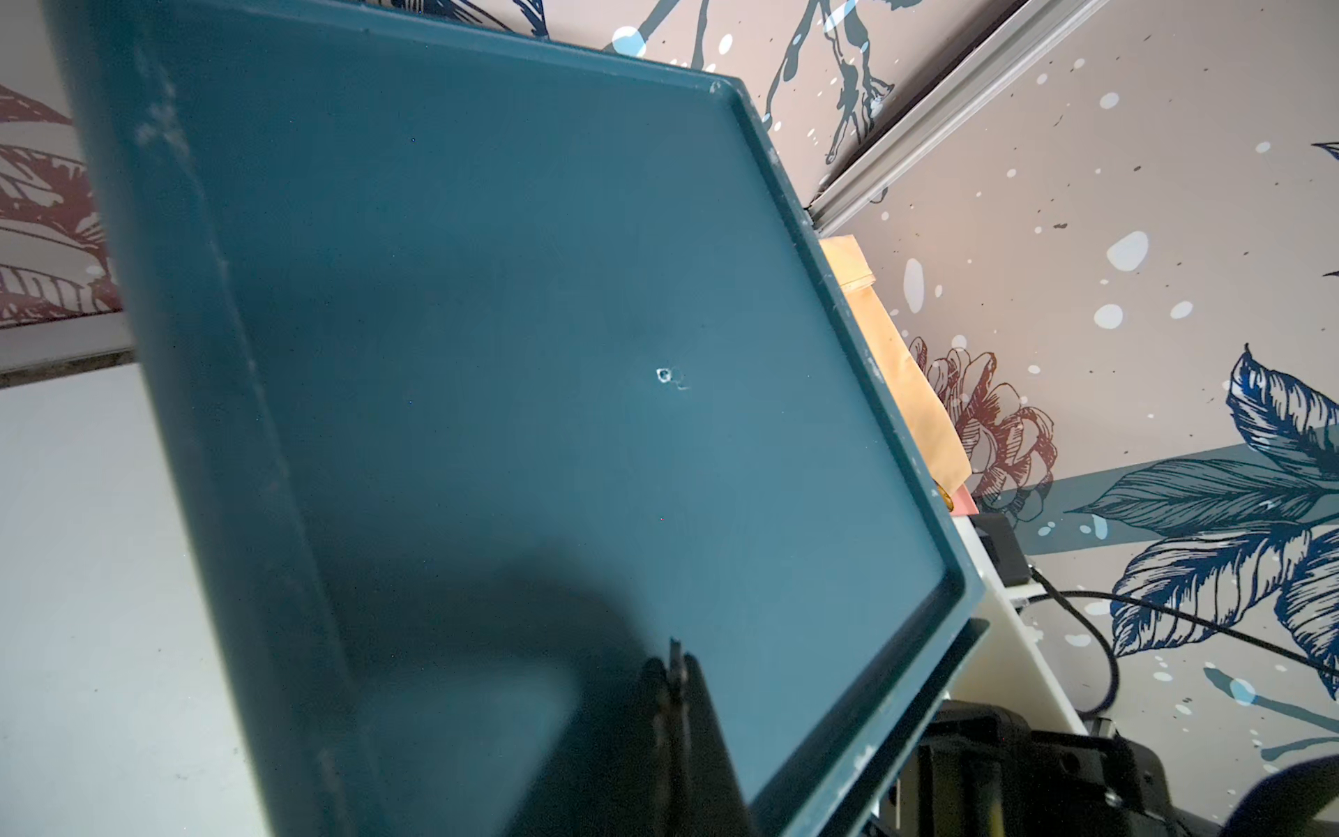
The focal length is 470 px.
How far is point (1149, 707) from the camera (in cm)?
57.2
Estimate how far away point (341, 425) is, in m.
0.082
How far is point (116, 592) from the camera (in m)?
0.210
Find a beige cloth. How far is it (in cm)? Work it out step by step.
Pixel: (918, 402)
Edges: (835, 237), (960, 486)
Size in the image = sqrt((960 - 835)^2 + (486 - 237)^2) = 279 px
Real size: about 31.9 cm
Depth = focal length * real size / size in the image = 470 * 31.9 / 279 = 53.7 cm
